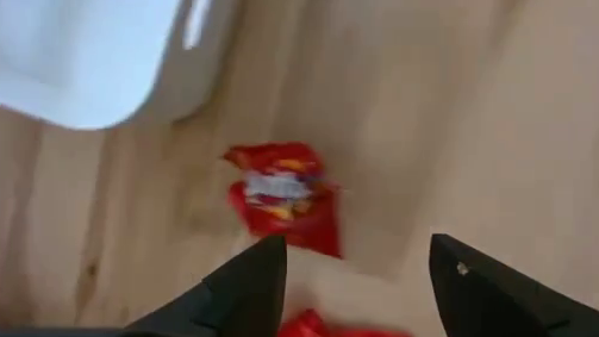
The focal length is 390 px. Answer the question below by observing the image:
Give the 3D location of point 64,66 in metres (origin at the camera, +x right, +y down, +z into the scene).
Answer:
(-0.122, -0.053, 0.212)

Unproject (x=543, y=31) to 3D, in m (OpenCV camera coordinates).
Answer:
(0.132, -0.074, 0.202)

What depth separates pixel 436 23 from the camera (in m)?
0.205

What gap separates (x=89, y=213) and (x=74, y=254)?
25mm

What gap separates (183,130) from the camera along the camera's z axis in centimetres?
21.4

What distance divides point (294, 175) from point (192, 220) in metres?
0.067

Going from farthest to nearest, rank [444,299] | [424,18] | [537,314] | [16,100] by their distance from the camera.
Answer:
[424,18] > [16,100] > [444,299] > [537,314]

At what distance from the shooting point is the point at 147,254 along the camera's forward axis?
0.218m

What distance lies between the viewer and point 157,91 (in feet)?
0.439

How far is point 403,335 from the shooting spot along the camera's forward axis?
0.213 metres

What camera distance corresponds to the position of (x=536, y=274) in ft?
0.683

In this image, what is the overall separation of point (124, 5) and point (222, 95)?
68 millimetres

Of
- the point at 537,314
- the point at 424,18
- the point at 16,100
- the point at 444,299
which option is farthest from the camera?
the point at 424,18

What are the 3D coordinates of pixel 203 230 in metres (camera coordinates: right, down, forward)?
(-0.053, 0.034, 0.216)

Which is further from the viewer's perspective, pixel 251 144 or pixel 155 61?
pixel 251 144

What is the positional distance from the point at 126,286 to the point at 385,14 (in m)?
0.206

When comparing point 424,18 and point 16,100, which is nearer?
point 16,100

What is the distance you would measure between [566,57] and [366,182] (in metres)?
0.129

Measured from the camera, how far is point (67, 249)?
22.0 centimetres

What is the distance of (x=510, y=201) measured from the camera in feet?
0.679

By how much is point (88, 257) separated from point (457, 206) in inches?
8.16

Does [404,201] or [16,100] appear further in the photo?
[404,201]

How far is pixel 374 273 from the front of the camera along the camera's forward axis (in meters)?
0.213
